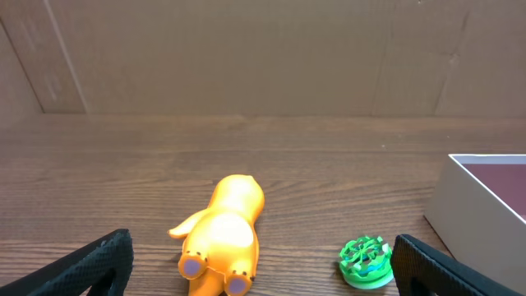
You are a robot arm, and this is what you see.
Q1. From the camera's perspective, if the gripper moves sideways to knock the green disc toy at (366, 253) aside, is the gripper side farthest from the green disc toy at (366, 253) its right or left?
A1. left

Q2. Approaching the green disc toy at (366, 253) to sweep it apart from the orange plush toy at (218, 262): come at it from the right or left, in camera terms?
A2. left

